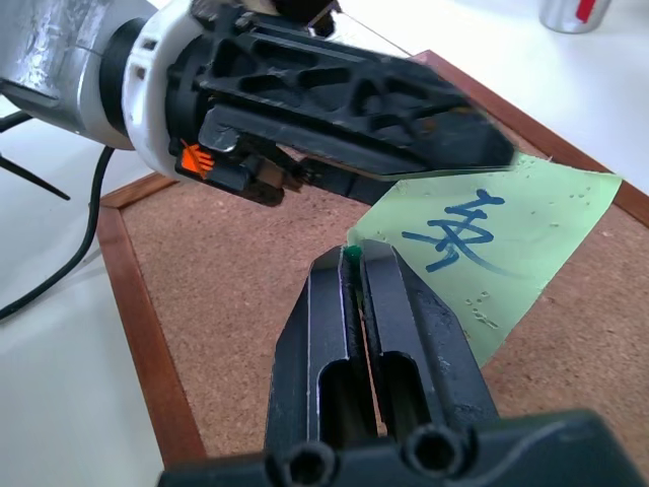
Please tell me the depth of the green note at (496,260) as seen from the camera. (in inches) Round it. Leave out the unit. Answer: 4
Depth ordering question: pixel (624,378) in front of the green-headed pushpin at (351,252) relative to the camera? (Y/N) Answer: N
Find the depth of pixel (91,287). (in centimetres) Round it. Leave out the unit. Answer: 22
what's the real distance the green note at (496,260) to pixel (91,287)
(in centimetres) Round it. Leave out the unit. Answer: 21
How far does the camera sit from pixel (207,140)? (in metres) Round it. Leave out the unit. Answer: 0.12
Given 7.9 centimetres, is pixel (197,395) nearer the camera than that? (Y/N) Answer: N
